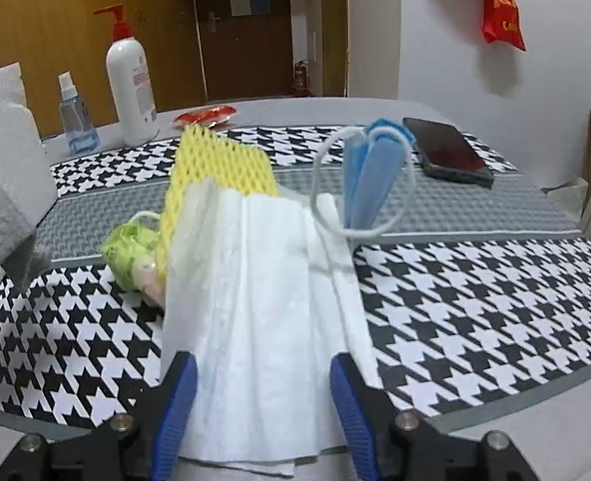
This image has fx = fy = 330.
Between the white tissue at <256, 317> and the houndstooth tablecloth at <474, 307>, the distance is 4.9 inches.
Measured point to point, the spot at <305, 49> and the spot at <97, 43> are 111.0 inches apart.
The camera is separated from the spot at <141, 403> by 3.0 inches.
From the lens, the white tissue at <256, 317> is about 5.2 inches away.
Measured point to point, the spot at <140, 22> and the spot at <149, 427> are 86.8 inches apart.
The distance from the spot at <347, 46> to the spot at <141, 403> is 87.2 inches.
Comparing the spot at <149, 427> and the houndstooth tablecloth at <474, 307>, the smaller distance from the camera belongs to the spot at <149, 427>.
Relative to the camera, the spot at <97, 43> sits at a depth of 41.9 inches.
